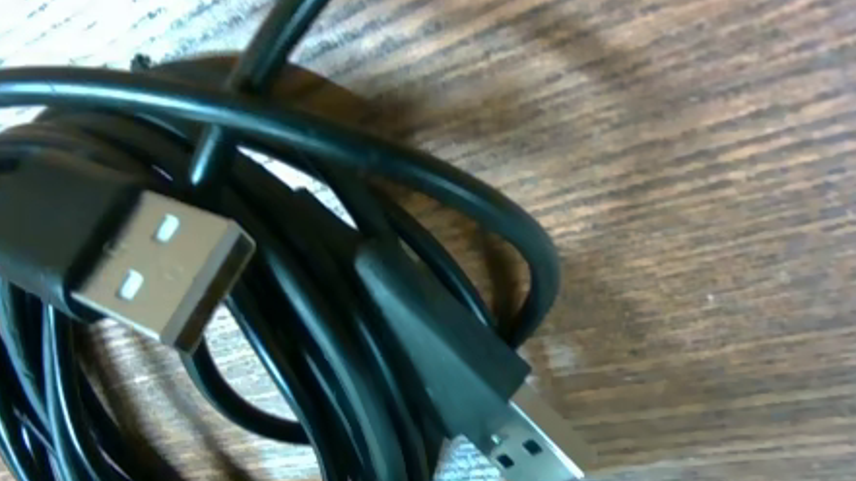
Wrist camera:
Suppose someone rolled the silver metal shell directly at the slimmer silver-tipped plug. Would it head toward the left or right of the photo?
right

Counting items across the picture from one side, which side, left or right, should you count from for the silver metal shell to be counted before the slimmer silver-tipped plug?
left

